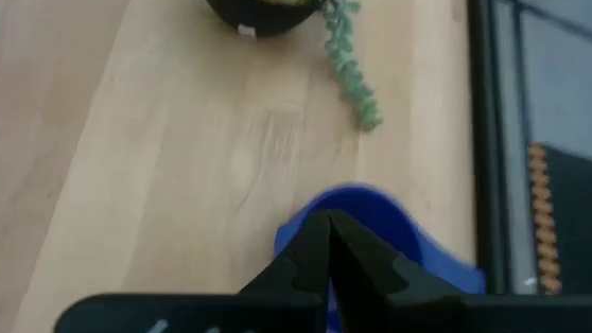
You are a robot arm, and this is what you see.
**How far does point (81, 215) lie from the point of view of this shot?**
0.197 metres

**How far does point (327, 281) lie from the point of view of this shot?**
0.065 metres

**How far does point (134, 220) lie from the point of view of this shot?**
0.206 metres

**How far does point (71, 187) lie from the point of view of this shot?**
0.200 metres

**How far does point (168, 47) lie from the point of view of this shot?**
0.241 metres

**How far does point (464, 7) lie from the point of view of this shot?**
0.353 metres

